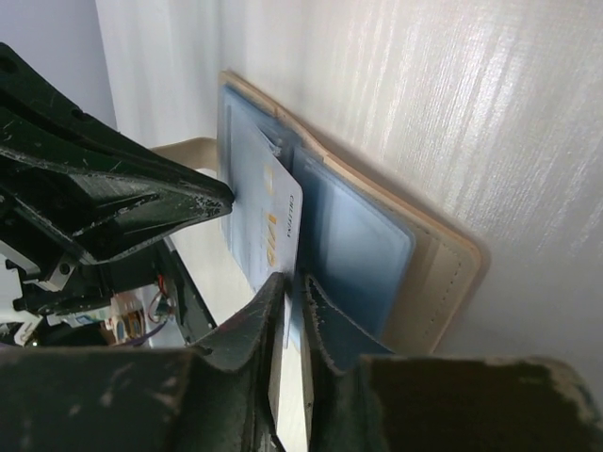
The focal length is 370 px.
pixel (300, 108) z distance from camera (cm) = 14
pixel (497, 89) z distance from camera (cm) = 8
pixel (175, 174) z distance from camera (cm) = 18
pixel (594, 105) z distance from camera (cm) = 6
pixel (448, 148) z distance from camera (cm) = 9
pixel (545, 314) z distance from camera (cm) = 8
